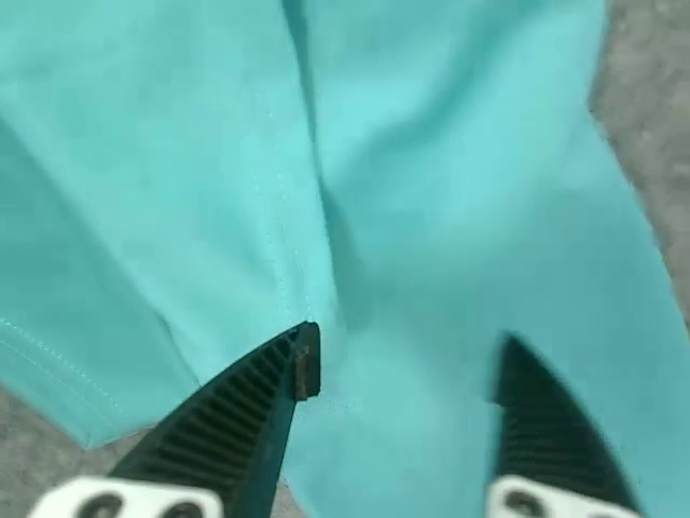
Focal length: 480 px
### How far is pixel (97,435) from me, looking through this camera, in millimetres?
184 millimetres.

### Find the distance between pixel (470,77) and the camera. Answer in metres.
0.121 metres.

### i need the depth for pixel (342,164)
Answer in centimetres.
13.0 centimetres.

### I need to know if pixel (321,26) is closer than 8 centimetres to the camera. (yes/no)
No.

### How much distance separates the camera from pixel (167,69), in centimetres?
12.2 centimetres.

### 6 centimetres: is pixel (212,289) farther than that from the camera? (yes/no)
Yes.

